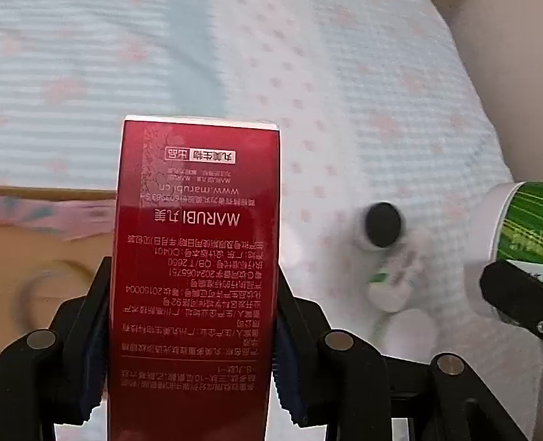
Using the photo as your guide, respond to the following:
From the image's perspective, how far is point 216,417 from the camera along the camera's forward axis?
0.084 metres

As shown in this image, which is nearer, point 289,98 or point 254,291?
point 254,291

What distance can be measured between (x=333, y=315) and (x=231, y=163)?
382 mm

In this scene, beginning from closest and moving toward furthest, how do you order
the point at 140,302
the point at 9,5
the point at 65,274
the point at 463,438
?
the point at 463,438
the point at 140,302
the point at 65,274
the point at 9,5

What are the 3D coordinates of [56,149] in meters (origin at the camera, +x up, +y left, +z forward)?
(0.079, 0.245, 0.388)

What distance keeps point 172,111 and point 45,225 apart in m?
0.210

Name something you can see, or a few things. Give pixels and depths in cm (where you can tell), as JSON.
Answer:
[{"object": "red box", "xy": [194, 301], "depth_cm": 8.4}, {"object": "white bottle", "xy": [398, 283], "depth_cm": 43.3}, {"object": "bed", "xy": [4, 70], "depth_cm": 38.5}, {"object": "jar", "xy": [535, 239]}]

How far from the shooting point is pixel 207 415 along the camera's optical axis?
0.084 m

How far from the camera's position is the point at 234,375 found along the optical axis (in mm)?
86

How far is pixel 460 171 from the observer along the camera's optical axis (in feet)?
1.883

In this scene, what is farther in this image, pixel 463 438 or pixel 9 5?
pixel 9 5

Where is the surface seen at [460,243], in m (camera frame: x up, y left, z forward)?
(-0.041, -0.285, 0.529)

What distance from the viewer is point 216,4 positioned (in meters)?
0.518

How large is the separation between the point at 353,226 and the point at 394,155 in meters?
0.135

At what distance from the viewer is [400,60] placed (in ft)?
1.995

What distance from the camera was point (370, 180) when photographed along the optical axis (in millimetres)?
508

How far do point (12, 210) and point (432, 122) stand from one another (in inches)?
23.75

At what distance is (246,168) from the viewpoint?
0.089 metres
